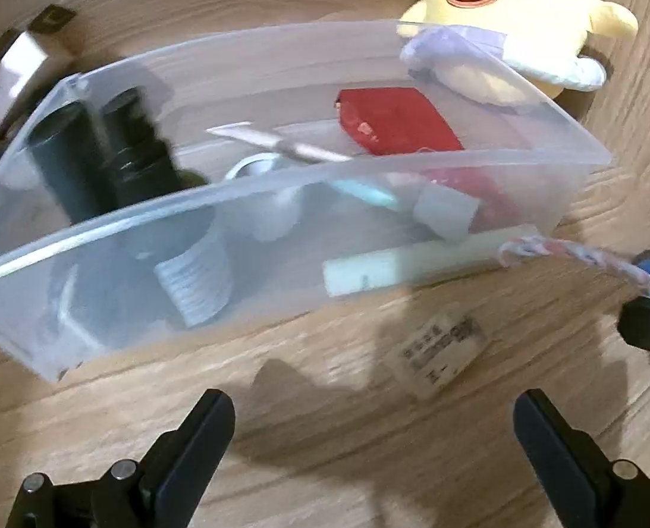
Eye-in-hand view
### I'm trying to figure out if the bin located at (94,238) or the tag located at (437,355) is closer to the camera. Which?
the bin

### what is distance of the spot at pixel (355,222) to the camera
~4.5 inches

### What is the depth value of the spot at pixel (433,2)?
~9.3 inches

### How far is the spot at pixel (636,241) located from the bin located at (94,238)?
~11.2 inches

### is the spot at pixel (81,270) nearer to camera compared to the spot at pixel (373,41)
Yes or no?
yes

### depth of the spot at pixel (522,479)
~4.1 inches

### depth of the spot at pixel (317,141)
~9.0 inches

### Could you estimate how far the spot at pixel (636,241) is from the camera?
~7.0 inches

